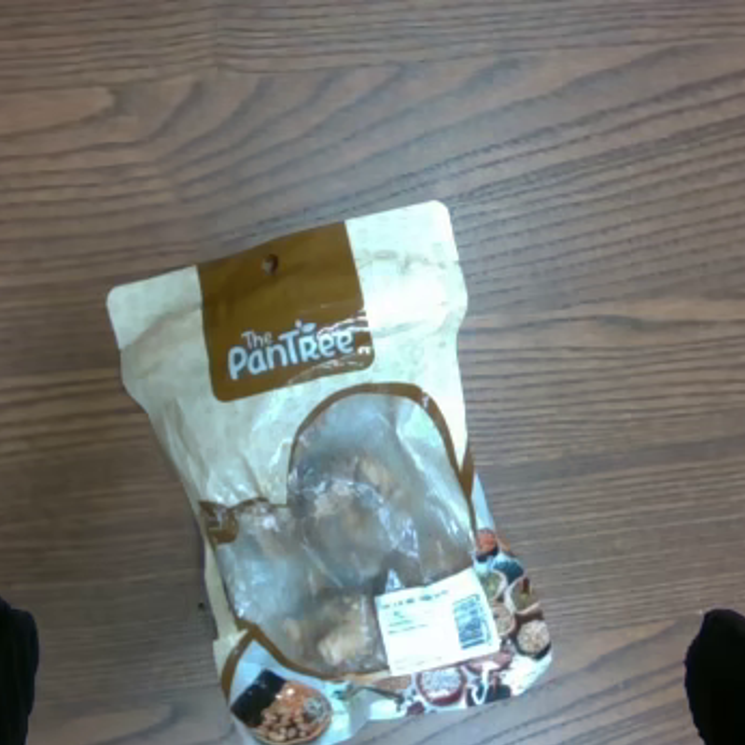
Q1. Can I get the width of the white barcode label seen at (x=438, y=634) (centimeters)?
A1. 5 cm

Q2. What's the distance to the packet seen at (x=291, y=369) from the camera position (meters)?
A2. 0.29 m

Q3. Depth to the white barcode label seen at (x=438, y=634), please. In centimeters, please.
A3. 30 cm

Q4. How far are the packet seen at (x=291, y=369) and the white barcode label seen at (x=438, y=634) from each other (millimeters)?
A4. 130 mm

